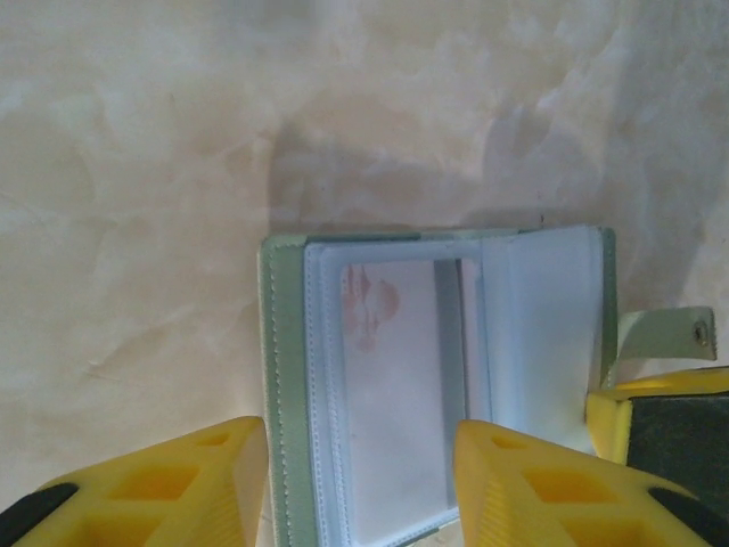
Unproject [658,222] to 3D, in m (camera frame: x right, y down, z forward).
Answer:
(0.153, -0.028, 0.224)

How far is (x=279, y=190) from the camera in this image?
0.445 ft

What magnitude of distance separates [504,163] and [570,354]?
0.266 feet

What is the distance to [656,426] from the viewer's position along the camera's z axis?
14.8 cm

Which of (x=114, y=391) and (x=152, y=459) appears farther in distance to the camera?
(x=114, y=391)

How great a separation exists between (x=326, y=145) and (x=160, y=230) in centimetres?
5.7

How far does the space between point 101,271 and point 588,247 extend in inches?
7.06

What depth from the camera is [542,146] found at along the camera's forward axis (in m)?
0.187

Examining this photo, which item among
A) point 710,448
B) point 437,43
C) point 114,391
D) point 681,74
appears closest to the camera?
point 114,391

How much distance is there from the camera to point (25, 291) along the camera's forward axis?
10.7cm

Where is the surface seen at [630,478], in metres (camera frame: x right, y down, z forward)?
(0.041, 0.030, 0.066)

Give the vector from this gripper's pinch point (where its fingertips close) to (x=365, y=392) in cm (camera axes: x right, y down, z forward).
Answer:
(0.2, 0.1, 4.2)

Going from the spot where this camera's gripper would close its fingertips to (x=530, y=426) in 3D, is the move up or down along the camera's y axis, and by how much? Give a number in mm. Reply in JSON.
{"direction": "down", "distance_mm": 22}

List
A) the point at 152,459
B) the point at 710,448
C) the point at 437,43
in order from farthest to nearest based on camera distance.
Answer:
1. the point at 437,43
2. the point at 710,448
3. the point at 152,459

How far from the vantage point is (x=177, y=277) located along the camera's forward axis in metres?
0.122

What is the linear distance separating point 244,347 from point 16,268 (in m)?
0.059

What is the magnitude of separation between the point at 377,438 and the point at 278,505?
35 mm

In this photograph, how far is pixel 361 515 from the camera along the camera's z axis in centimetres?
13.5

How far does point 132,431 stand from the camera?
11.7 cm

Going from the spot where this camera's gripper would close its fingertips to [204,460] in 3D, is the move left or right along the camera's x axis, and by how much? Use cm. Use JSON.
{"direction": "left", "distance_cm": 2.5}

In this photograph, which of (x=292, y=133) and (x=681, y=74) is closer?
(x=292, y=133)

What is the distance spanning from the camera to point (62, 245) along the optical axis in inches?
4.34

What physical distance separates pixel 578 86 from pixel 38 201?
0.683ft

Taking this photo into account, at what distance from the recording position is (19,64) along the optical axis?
10.7cm

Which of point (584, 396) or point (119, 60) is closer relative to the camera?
point (119, 60)

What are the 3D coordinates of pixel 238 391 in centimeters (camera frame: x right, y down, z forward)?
(-3.4, 3.3, 12.9)

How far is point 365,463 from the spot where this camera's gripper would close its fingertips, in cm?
4.7
